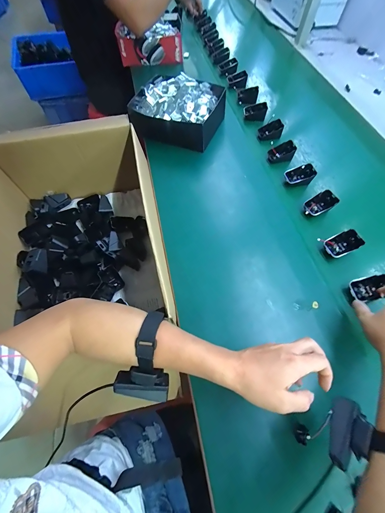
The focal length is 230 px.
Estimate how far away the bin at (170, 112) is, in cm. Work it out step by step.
Endpoints: (133, 98), (223, 120)
True size: about 26.9 cm
Size in pixels = sqrt((223 - 133)^2 + (120 - 98)^2) = 93 px
Depth = focal length * true size / size in pixels = 230 * 26.9 / 93 = 66.5 cm
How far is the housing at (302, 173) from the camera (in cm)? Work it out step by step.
Endpoints: (285, 182), (316, 171)
True size: about 8.5 cm
Size in pixels = sqrt((316 - 285)^2 + (182 - 171)^2) = 33 px
Depth = focal length * true size / size in pixels = 230 * 8.5 / 33 = 59.2 cm
